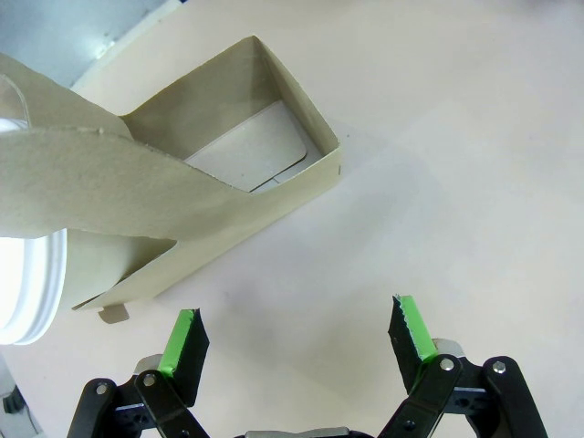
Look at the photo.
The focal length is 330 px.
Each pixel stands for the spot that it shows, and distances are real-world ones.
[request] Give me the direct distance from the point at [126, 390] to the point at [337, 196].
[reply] Approximately 18.7 centimetres
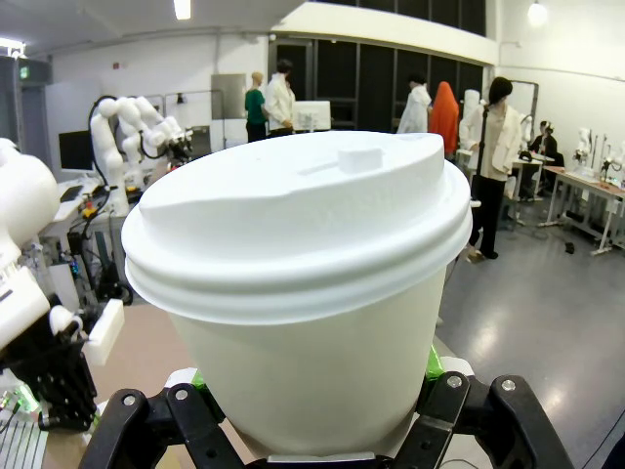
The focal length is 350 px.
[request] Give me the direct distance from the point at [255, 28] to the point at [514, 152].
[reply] Approximately 481.5 centimetres
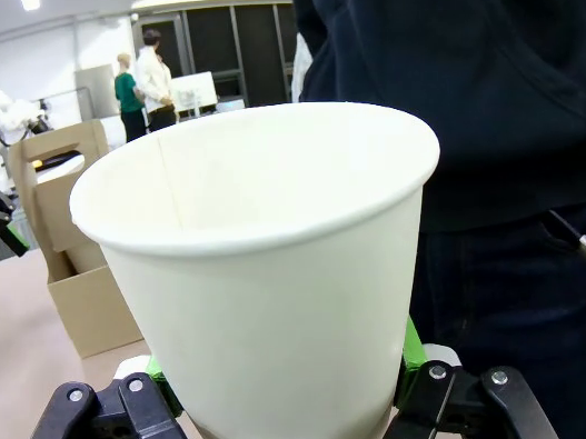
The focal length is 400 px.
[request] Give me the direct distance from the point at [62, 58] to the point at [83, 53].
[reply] Approximately 33.5 centimetres
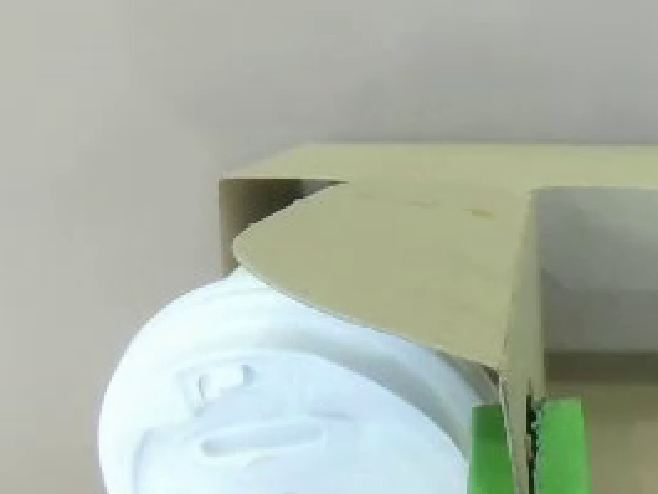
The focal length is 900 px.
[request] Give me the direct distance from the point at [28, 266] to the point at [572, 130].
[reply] Approximately 23.2 centimetres
